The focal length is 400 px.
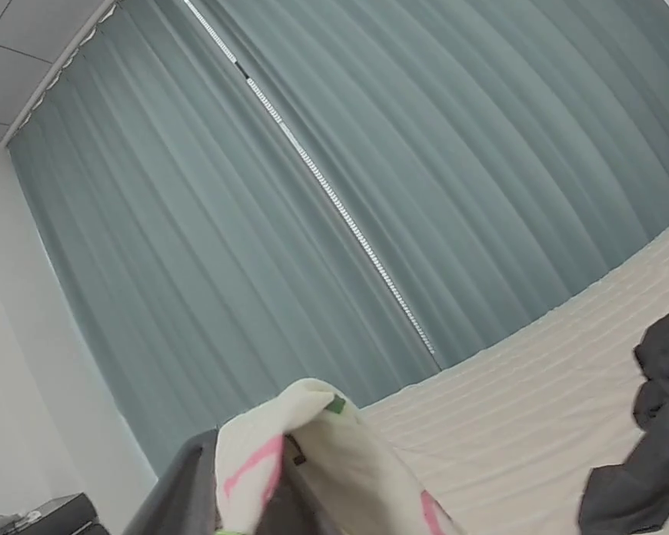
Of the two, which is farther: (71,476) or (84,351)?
(84,351)

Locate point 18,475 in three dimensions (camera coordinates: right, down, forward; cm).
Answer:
(-163.6, 121.9, 160.4)

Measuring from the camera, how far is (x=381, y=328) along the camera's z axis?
1.648 metres

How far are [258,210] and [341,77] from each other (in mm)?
674

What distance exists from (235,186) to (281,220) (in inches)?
10.88

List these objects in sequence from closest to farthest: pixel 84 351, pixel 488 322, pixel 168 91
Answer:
1. pixel 488 322
2. pixel 168 91
3. pixel 84 351

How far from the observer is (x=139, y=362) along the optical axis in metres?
1.985

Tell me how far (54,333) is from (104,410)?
1.740 ft

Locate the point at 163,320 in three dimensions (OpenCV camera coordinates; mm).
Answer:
(-868, 288, 1923)

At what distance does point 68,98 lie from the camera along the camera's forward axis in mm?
1964

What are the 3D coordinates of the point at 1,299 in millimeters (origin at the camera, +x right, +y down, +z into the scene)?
(-1777, 218, 1664)

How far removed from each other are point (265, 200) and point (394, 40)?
870 mm

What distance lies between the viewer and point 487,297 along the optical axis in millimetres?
1551

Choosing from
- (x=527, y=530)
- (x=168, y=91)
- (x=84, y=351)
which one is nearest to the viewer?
(x=527, y=530)

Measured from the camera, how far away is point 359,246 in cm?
163.8

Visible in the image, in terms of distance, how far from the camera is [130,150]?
1.874 meters

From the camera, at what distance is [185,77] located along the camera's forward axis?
1745 millimetres

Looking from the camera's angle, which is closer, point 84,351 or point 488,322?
point 488,322

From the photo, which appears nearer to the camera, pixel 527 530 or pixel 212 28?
pixel 527 530

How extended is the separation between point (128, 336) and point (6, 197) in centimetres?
129.3

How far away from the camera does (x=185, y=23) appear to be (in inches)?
67.53

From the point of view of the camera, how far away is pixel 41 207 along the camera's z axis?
82.17 inches

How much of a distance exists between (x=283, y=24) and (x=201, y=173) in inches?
31.41
